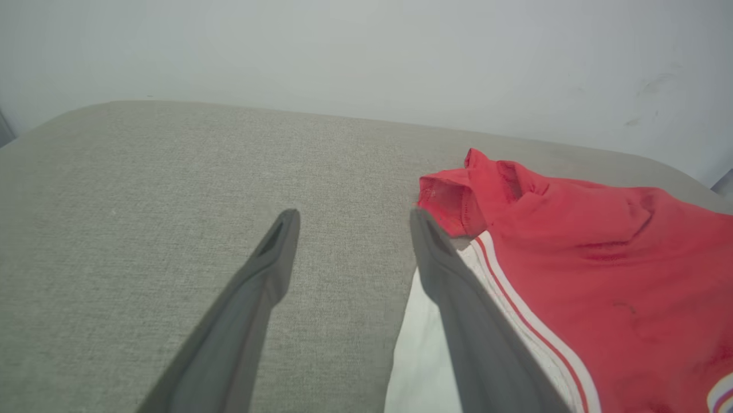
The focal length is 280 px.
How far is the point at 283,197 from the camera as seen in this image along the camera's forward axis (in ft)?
0.837

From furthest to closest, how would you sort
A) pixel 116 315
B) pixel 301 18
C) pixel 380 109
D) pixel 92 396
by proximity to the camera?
pixel 380 109 > pixel 301 18 > pixel 116 315 > pixel 92 396

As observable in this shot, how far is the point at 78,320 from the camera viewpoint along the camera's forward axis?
15.5cm

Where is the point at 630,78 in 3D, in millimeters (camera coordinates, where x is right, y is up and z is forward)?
(600, 267, 603)

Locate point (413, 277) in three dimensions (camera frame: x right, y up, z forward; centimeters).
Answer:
(3.6, -6.0, 21.1)

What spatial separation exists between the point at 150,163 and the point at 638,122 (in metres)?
1.000

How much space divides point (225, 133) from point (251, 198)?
0.136m

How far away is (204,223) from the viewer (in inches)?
8.70

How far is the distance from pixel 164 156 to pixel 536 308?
0.368m

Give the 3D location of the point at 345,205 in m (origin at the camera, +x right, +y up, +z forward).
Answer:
(-0.019, -0.007, 0.259)

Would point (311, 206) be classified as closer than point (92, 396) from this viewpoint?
No

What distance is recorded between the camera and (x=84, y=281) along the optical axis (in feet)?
0.565

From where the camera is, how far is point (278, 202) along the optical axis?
0.818 feet

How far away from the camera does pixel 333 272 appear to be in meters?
0.204

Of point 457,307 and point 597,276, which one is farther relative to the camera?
point 597,276

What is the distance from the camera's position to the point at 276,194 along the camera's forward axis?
0.258 m

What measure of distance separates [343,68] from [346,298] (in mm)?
478

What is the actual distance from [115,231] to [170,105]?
0.263 m

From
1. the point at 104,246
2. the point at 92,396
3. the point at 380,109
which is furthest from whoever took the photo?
the point at 380,109

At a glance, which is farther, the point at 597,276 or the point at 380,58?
the point at 380,58

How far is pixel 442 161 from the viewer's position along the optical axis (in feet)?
1.144

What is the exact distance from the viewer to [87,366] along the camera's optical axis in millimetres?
140

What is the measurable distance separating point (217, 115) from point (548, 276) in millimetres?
425
